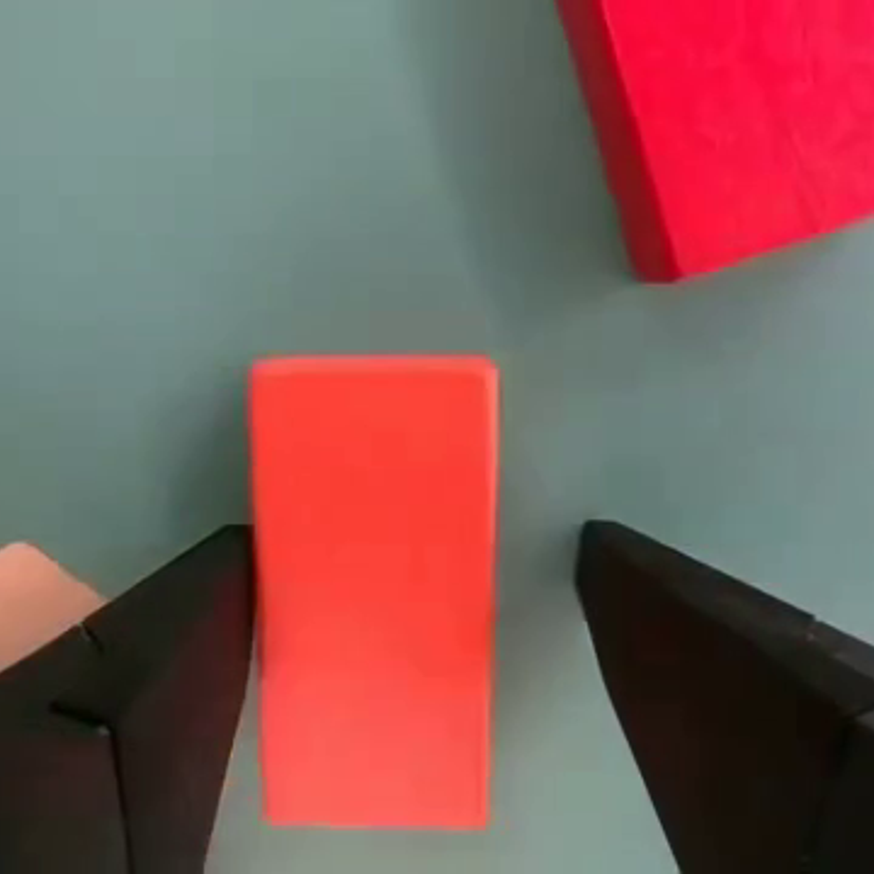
* **distance, fingertips to the orange-red bar (cm):** 1.4
* **left or right from the jaws to the deep red block:** right
* **Up/down to aim the fingers at the deep red block (camera frame):** up
